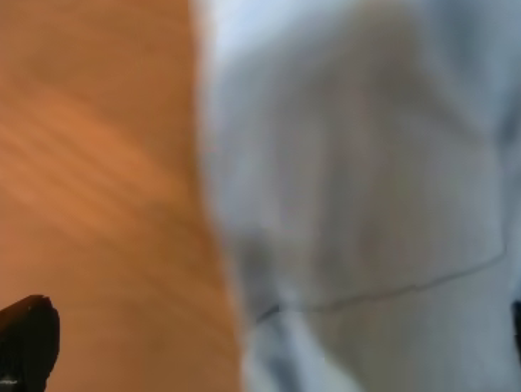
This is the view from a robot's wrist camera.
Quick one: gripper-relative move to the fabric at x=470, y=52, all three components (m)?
right: 0.044 meters, up: 0.048 meters, forward: 0.035 meters
